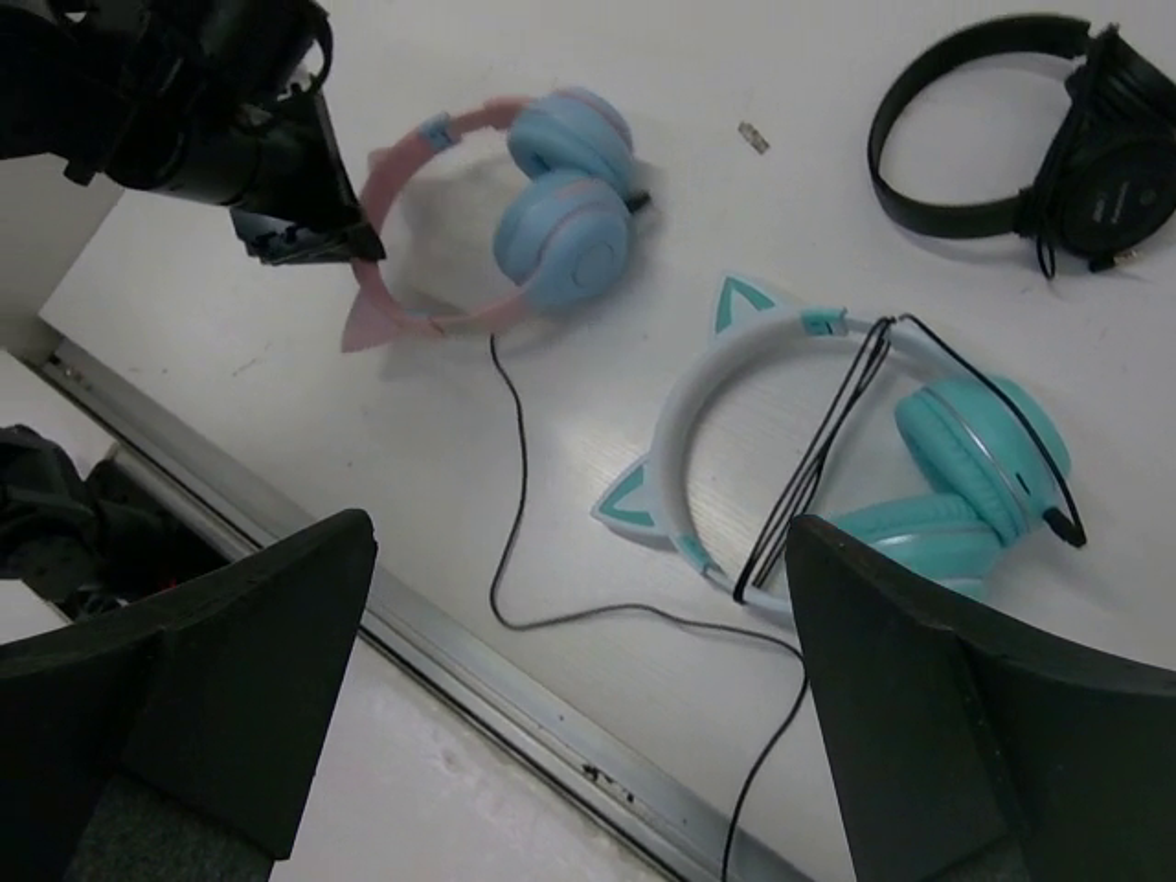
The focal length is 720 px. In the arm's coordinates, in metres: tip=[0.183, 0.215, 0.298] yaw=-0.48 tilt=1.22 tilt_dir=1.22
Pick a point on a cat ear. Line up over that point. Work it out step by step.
Cat ear: pixel (621, 509)
Going straight down, the gripper lands at: (753, 625)
Error right in the picture: about -0.070 m
Error up in the picture: about 0.065 m
Picture right, in the arm's axes = (cos(yaw), sin(yaw)) = (cos(-0.48), sin(-0.48)) = (0.887, -0.462)
Picture up, in the arm's axes = (-sin(yaw), cos(yaw)) = (0.462, 0.887)
Move = error right * picture right + error up * picture up = -0.070 * (0.887, -0.462) + 0.065 * (0.462, 0.887) = (-0.032, 0.090) m
New position = tip + move = (0.183, 0.215) + (-0.032, 0.090) = (0.151, 0.305) m
Distance to move = sqrt((-0.032)^2 + 0.090^2) = 0.096 m
Already lined up (within 0.02 m)? 0.096 >= 0.02, so no
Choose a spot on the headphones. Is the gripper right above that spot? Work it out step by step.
Headphones: pixel (1099, 197)
Going straight down, the gripper lands at: (753, 625)
Error right in the picture: about 0.199 m
Error up in the picture: about 0.213 m
Picture right, in the arm's axes = (cos(yaw), sin(yaw)) = (cos(-0.48), sin(-0.48)) = (0.887, -0.462)
Picture up, in the arm's axes = (-sin(yaw), cos(yaw)) = (0.462, 0.887)
Move = error right * picture right + error up * picture up = 0.199 * (0.887, -0.462) + 0.213 * (0.462, 0.887) = (0.275, 0.097) m
New position = tip + move = (0.183, 0.215) + (0.275, 0.097) = (0.458, 0.312) m
Distance to move = sqrt(0.275^2 + 0.097^2) = 0.292 m
Lined up (within 0.02 m)? 0.292 >= 0.02, so no
